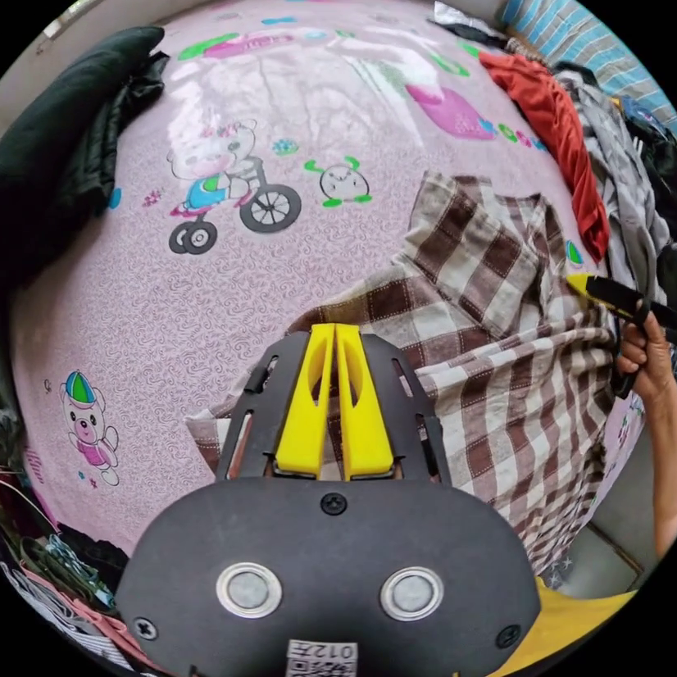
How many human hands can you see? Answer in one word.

One

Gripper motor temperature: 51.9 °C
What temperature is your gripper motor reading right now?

51.9 °C

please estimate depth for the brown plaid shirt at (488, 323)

Depth: 189mm.

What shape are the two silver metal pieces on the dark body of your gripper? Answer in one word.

Round

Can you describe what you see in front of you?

A brown and white plaid shirt lies on a pink surface printed with cartoon animals, with piles of clothes around the edges. My black gripper with yellow fingertips is in the foreground. On the right, a person's hand holds another black and yellow tool near the shirt.

